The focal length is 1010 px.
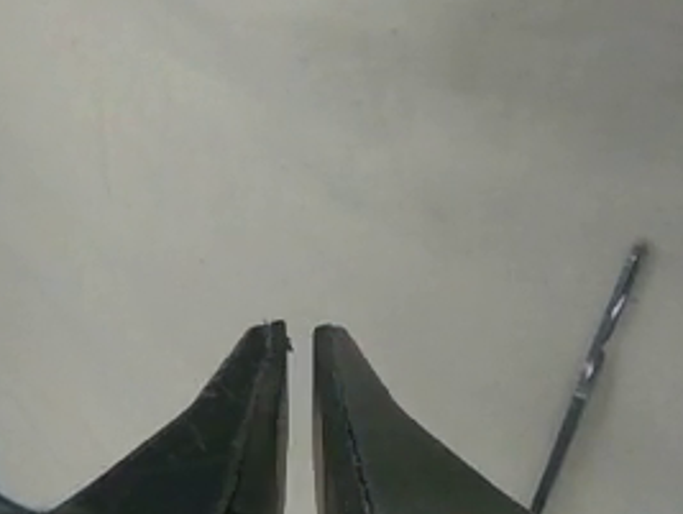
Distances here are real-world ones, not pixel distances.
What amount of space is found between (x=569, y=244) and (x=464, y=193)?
2.4 centimetres

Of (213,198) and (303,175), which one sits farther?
(213,198)

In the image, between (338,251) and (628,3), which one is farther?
(338,251)

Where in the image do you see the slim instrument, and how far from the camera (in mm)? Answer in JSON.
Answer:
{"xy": [574, 412], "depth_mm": 219}

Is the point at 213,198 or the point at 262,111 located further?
the point at 213,198

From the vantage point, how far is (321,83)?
0.721 ft

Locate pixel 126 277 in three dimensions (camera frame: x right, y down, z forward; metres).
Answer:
(-0.065, 0.006, 0.301)

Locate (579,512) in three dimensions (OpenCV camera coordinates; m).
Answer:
(0.054, 0.059, 0.234)

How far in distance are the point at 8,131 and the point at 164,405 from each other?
0.323 feet

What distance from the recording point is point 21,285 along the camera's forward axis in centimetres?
34.2

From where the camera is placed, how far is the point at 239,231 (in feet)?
0.853

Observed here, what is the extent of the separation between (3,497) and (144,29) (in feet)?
0.915

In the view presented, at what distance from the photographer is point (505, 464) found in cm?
24.1

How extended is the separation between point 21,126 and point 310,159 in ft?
0.366

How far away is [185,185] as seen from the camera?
0.866 feet

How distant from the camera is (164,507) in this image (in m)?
0.081

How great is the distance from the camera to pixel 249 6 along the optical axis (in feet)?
0.727

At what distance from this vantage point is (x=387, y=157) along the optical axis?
0.218 metres
